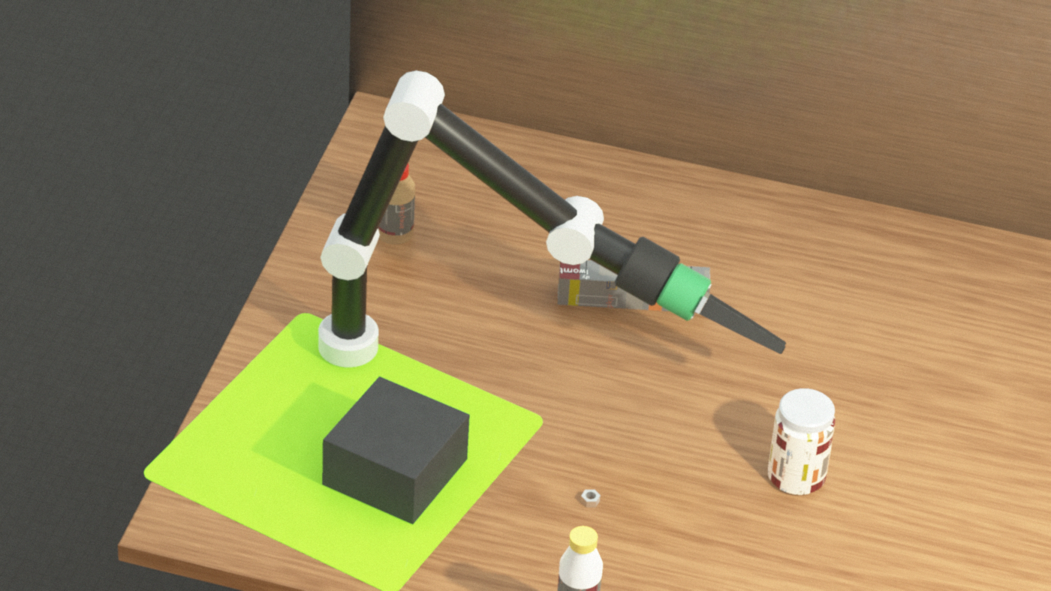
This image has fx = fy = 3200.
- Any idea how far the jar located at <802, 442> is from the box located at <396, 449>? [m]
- about 0.5 m
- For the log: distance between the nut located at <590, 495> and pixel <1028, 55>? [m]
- about 0.8 m
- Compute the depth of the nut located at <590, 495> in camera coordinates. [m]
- about 3.7 m
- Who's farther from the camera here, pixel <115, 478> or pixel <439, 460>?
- pixel <115, 478>
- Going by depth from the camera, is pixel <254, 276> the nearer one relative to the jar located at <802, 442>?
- nope
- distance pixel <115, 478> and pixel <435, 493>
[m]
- about 1.2 m
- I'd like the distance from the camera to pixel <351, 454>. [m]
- about 3.7 m
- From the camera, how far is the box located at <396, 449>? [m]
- about 3.7 m
